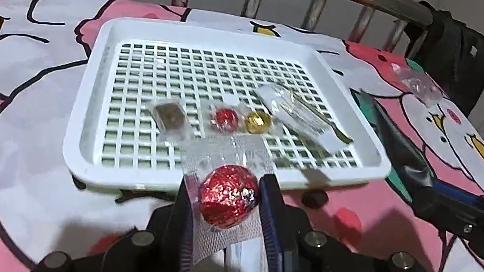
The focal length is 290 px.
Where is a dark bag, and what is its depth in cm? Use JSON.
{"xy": [458, 56], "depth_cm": 68.5}
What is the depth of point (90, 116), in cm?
23.6
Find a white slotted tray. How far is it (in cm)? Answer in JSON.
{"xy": [141, 62], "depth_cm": 33.7}
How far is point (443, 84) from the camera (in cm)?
71.3
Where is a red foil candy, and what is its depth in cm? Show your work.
Location: (228, 193)
Opposite edges: (206, 220), (249, 170)
Size in pixels = √((249 − 206)² + (220 − 170)²) = 66 px
Actual size ≈ 2.8 cm
Depth = focal length × actual size ÷ size in pixels = 290 × 2.8 ÷ 66 = 12.3 cm
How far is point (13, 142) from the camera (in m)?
0.210
